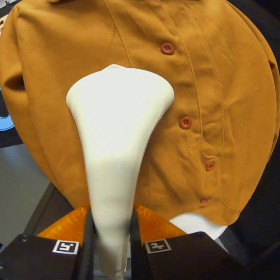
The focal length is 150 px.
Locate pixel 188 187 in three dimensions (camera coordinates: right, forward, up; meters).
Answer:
(0.074, 0.209, -0.079)

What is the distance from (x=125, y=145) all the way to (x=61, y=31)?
0.549ft

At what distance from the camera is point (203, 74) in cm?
15.1

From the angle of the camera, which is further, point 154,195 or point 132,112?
point 154,195

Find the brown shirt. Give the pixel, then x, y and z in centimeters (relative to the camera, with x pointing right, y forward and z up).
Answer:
(220, 105), at (10.4, 16.8, 4.8)

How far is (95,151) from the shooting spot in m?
0.11

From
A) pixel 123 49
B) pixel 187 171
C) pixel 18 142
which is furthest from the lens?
pixel 18 142

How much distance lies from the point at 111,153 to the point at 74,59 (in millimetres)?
126

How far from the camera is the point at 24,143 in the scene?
6.43 inches

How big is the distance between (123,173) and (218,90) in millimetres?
155

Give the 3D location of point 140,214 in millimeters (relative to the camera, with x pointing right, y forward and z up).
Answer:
(3, 112, -70)

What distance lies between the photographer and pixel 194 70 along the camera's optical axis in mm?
148

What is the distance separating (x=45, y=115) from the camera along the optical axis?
0.15 meters

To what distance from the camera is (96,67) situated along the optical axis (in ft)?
0.47

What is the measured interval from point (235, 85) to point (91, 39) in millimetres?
184

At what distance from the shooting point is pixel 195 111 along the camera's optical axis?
0.17m

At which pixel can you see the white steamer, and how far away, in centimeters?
(116,142), 11.2 centimeters

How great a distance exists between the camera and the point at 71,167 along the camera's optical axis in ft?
0.58

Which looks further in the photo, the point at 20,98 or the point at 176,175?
the point at 176,175
